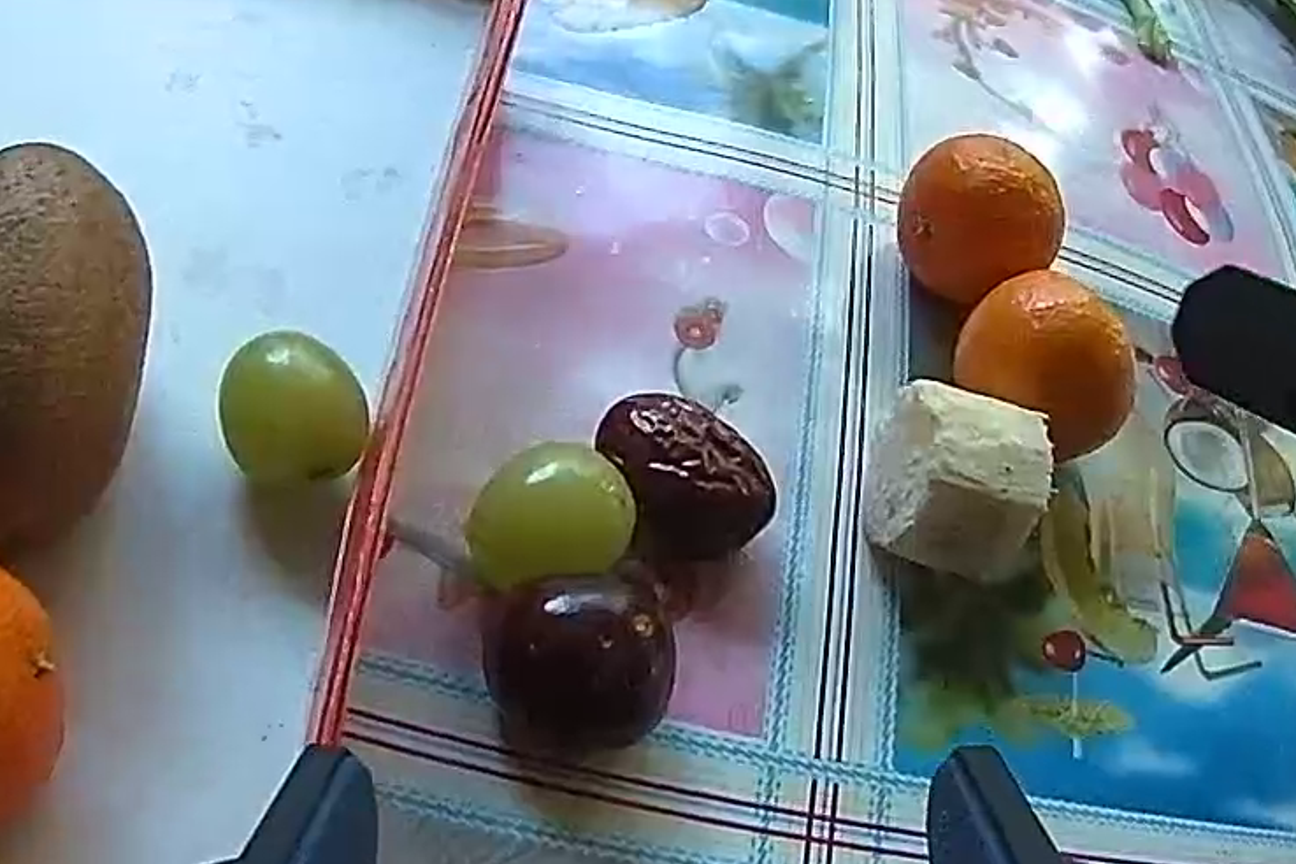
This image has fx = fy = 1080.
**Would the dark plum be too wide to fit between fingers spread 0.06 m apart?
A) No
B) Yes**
A

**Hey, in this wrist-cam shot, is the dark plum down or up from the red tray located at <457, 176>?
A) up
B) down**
B

